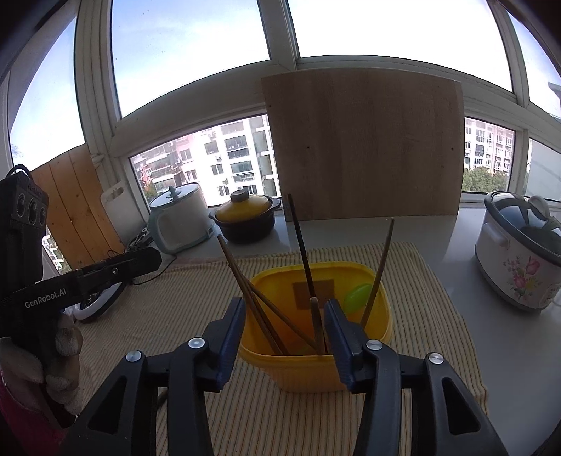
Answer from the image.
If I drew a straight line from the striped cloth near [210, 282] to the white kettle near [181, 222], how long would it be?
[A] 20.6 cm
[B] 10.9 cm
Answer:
A
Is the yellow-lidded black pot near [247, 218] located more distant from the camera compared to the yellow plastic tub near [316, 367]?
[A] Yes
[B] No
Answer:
A
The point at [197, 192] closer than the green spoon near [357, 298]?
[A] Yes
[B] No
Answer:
B
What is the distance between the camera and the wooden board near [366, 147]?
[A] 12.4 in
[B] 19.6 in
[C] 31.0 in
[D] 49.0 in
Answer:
B
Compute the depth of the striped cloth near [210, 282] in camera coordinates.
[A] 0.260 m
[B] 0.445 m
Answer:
B
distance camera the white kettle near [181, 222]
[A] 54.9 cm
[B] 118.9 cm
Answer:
A
